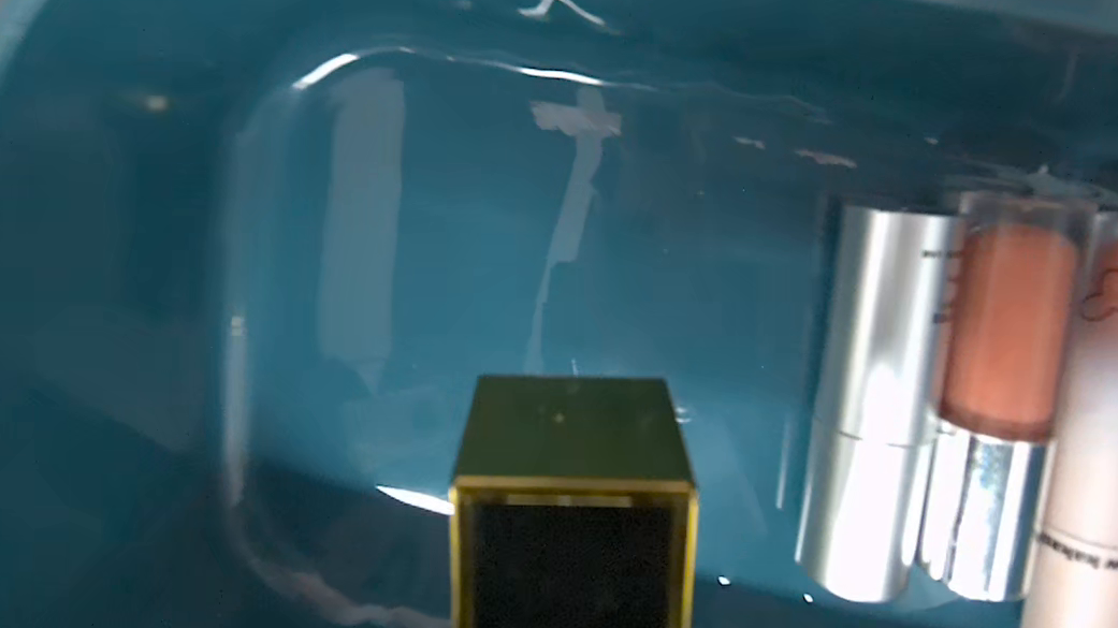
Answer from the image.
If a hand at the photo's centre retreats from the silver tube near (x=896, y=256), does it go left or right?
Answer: left
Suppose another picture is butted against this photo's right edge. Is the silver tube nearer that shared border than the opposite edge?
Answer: yes
